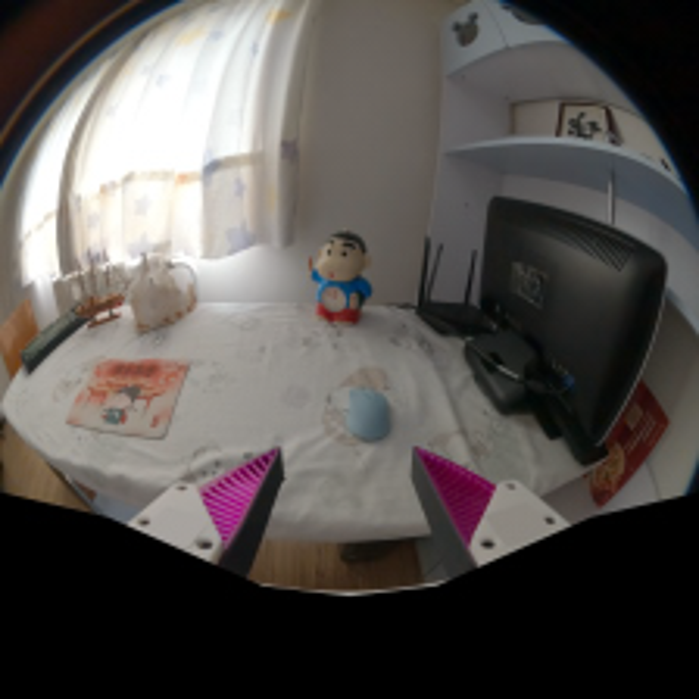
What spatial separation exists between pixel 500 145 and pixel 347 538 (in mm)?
786

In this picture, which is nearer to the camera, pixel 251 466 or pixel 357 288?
pixel 251 466

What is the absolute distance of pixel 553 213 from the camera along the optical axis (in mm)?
321

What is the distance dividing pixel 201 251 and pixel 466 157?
91.6 centimetres

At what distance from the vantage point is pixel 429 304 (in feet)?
2.457

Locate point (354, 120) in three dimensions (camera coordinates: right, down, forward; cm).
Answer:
(1.4, -75.9, 66.6)

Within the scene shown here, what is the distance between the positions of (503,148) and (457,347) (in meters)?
0.524

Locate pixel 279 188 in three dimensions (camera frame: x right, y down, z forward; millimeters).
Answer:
(-209, -472, 690)

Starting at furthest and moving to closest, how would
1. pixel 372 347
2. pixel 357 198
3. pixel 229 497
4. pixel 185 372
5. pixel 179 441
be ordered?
1. pixel 357 198
2. pixel 372 347
3. pixel 185 372
4. pixel 179 441
5. pixel 229 497

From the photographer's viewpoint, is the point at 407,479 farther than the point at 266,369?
No

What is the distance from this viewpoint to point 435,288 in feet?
3.131

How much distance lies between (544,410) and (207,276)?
109.2 centimetres

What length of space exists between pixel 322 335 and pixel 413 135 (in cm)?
76.1

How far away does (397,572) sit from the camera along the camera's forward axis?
756mm

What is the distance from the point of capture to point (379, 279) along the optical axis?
0.971m

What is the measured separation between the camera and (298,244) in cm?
87.9

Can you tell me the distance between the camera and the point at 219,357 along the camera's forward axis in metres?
0.503

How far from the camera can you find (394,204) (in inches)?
32.87

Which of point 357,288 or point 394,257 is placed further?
point 394,257

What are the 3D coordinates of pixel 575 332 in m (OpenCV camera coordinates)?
(0.355, -0.025, 0.316)

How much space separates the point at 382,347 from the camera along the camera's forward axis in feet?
1.944

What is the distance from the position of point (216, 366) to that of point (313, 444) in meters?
0.254

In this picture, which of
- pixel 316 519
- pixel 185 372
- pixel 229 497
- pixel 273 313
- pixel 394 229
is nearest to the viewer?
pixel 229 497
